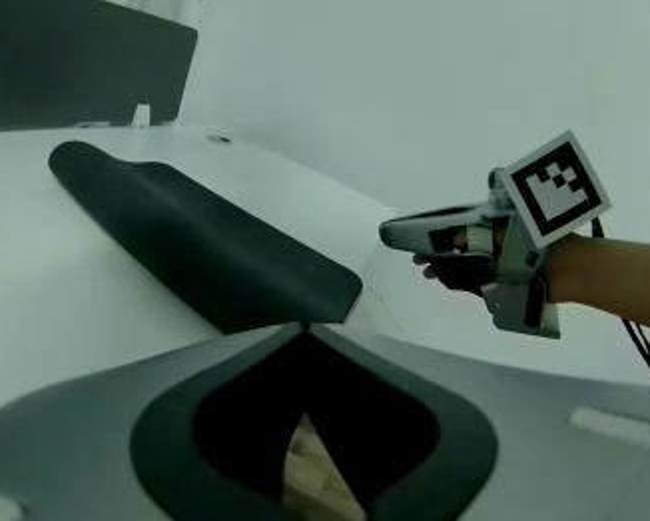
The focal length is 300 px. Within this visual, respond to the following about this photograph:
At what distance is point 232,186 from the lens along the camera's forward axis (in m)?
0.496

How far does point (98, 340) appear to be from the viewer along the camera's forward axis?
19.4 centimetres

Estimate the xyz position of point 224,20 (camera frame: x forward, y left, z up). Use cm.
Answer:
(66.3, 29.2, 68.7)

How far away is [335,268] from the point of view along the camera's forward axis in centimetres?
39.5

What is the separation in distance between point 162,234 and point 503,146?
0.709 metres

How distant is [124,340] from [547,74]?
34.20 inches

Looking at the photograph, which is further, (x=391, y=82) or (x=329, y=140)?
(x=329, y=140)

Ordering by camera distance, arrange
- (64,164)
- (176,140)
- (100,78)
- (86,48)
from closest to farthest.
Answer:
(64,164) → (86,48) → (100,78) → (176,140)

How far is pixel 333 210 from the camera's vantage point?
58.1 cm

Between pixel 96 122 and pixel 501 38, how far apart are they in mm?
903

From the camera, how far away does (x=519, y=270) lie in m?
0.209

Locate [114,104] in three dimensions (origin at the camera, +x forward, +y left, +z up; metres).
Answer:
(0.465, 0.428, 0.296)

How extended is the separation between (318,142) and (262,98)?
0.208 m

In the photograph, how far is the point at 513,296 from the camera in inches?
9.10

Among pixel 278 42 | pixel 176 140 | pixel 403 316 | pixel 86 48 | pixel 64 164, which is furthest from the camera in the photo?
pixel 403 316

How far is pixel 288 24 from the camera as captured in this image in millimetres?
621

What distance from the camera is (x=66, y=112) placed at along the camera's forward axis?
388mm

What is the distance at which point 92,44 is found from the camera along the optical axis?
34.4 cm

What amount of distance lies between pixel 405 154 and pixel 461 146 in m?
0.134

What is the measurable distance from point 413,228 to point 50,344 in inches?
12.01

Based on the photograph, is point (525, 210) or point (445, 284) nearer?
point (525, 210)

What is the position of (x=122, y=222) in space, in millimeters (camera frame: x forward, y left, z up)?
(264, 203, 30)
